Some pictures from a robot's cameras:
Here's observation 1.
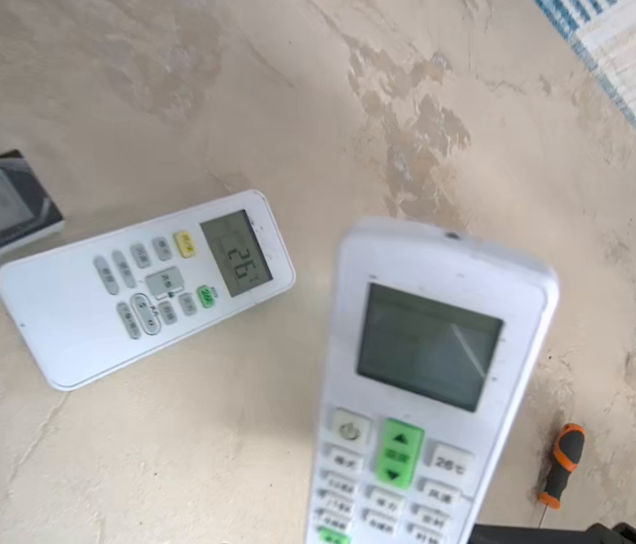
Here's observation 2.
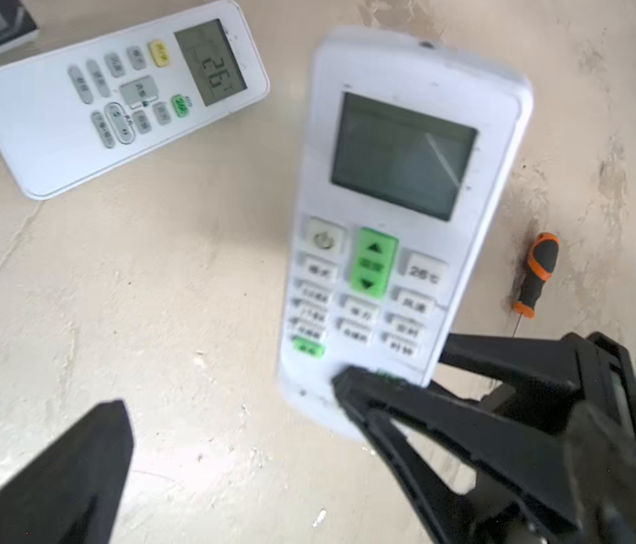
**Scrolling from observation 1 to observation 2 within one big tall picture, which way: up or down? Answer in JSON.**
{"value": "down"}

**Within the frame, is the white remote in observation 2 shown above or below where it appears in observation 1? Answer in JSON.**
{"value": "above"}

